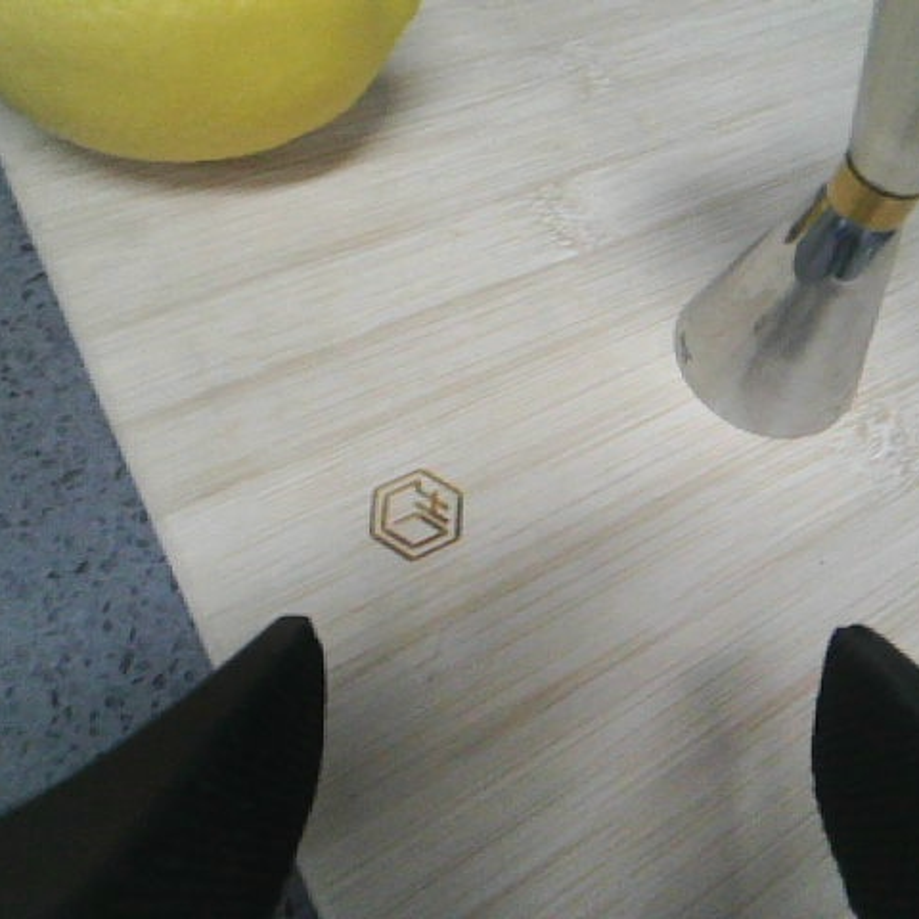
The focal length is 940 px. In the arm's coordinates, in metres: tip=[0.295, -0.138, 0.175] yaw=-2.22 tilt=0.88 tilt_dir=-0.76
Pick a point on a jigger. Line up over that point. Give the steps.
Jigger: at (772, 343)
Going straight down, the gripper lands at: (529, 756)
Offset right in the picture ≈ 0.043 m
Offset up in the picture ≈ 0.076 m
Picture right, in the arm's axes = (cos(yaw), sin(yaw)) = (cos(-2.22), sin(-2.22)) = (-0.605, -0.797)
Picture up, in the arm's axes = (-sin(yaw), cos(yaw)) = (0.797, -0.605)
Move = offset right × picture right + offset up × picture up = 0.043 × (-0.605, -0.797) + 0.076 × (0.797, -0.605) = (0.035, -0.080) m
Target = tip + move = (0.295, -0.138) + (0.035, -0.080) = (0.330, -0.218) m
Length of the move = √(0.035² + (-0.080)²) = 0.087 m
Lined up before moving (within 0.02 m)? 0.087 ≥ 0.02, so no
